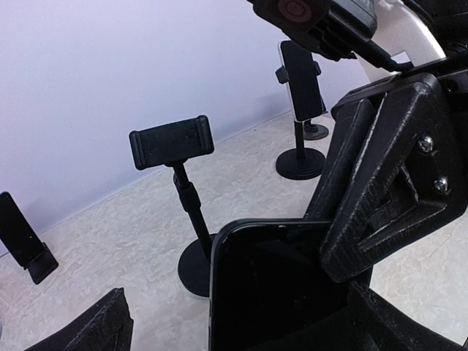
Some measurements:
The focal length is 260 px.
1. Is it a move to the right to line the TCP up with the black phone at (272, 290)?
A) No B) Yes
B
